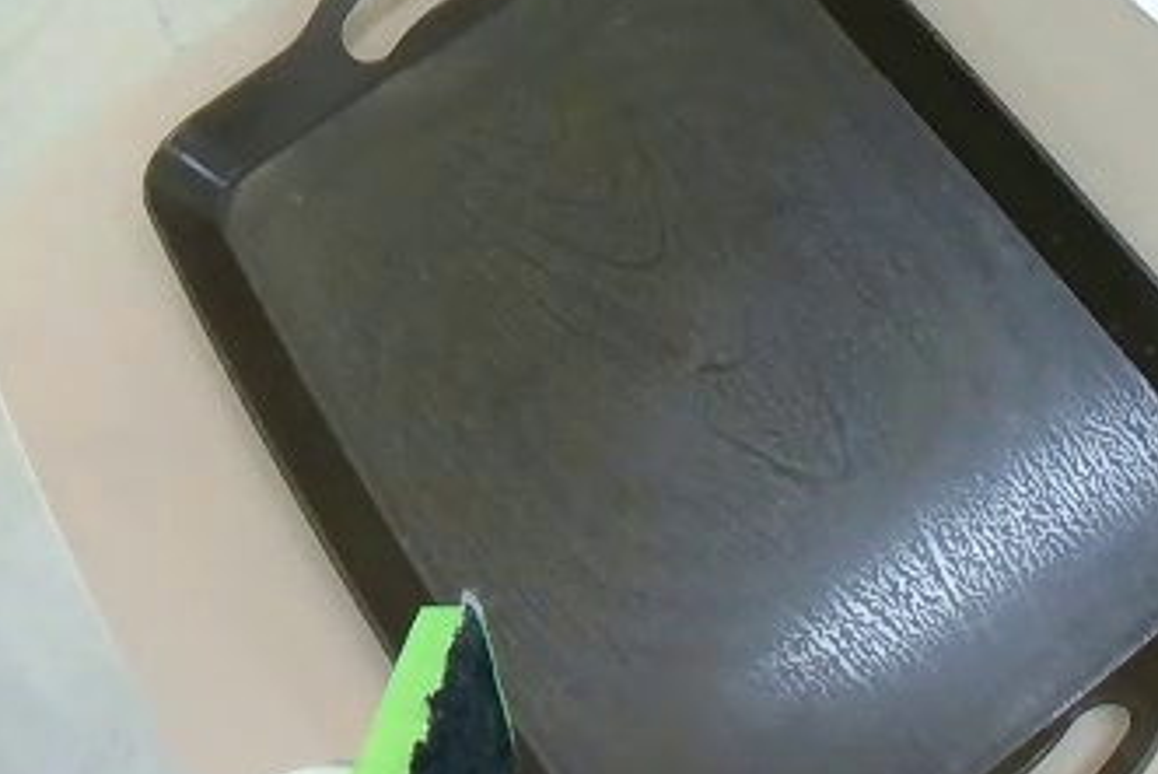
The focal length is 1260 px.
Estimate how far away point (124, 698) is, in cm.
127.0
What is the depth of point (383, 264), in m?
0.473
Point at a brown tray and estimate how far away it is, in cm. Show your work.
Position in the image: (652, 309)
Opposite edges: (388, 639), (1044, 154)
Size in pixels = √((1044 − 388)² + (639 − 154)²) = 816 px
Real size ≈ 29.0 cm
Depth = focal length × real size ÷ size in pixels = 1260 × 29.0 ÷ 816 = 44.8 cm
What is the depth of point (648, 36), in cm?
50.3
